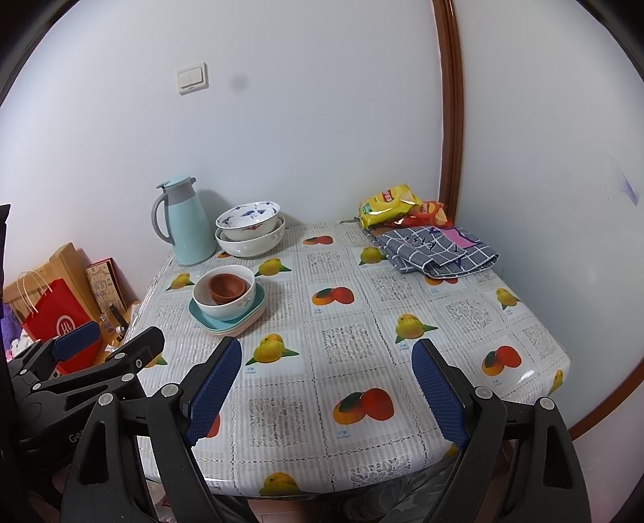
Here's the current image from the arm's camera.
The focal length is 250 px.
Using depth, how far is pixel [158, 215] from pixel [244, 390]? -> About 0.635 m.
Using depth, how far is pixel [123, 222] from pixel [206, 258]? -> About 0.379 m.
Using depth, how far is pixel [394, 340] from pixel [369, 419]? -> About 0.146 m.
